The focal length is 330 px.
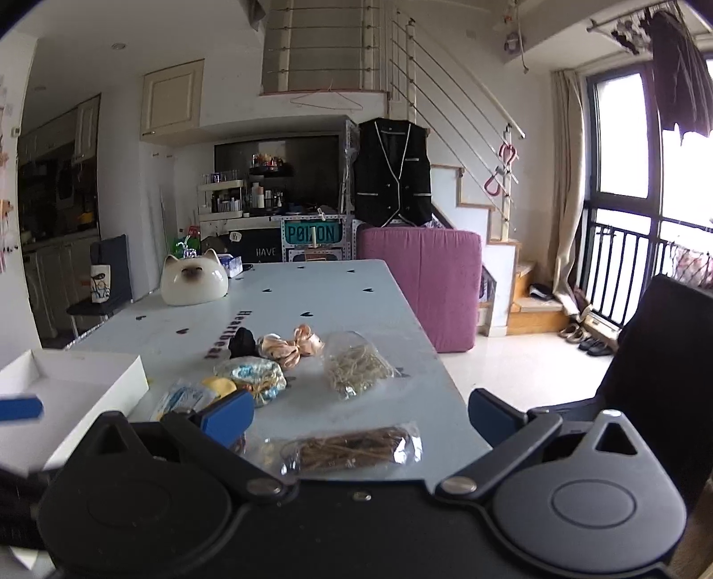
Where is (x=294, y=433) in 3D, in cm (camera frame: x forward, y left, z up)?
(32.3, 7.2, -12.8)

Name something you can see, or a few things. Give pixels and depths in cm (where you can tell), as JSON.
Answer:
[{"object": "pale table", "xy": [338, 285], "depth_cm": 84.7}, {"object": "purple sofa", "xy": [420, 276], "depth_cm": 190.8}, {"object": "white box", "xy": [75, 379]}, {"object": "dark chair", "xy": [659, 352]}, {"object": "peach satin scrunchie", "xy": [290, 346], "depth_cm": 45.7}, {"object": "black scrunchie", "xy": [242, 343], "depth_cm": 44.4}]

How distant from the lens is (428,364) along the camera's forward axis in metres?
0.467

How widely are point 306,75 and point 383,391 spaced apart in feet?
7.080

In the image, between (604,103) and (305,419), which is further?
(604,103)

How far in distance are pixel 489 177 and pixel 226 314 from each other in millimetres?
1914

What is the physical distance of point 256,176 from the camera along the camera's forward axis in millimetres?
2183

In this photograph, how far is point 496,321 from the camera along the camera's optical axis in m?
2.254

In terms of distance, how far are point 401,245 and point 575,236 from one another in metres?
1.648

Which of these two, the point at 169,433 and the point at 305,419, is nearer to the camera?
the point at 169,433

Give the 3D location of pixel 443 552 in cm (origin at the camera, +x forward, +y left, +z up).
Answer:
(4.0, -1.2, -3.8)

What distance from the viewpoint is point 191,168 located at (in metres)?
2.194

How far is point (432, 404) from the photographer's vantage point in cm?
37.5

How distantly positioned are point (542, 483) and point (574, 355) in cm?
241.3

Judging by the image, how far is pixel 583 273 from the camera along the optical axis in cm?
235.2

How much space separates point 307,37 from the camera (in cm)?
169.2

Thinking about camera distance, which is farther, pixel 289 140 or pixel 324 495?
pixel 289 140

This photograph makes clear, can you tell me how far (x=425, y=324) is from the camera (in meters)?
1.982
